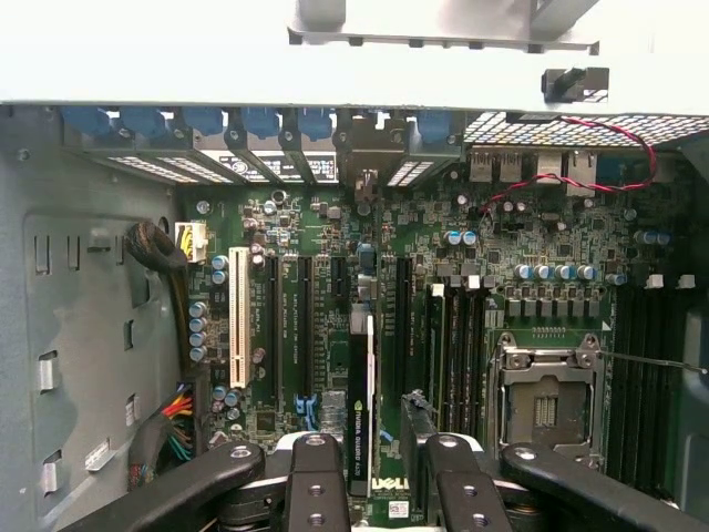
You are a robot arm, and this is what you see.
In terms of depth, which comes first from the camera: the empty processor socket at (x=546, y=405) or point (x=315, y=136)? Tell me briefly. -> I'd say point (x=315, y=136).
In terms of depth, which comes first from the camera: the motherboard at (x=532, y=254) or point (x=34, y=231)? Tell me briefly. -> I'd say point (x=34, y=231).
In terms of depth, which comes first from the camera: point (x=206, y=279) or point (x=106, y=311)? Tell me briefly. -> I'd say point (x=106, y=311).
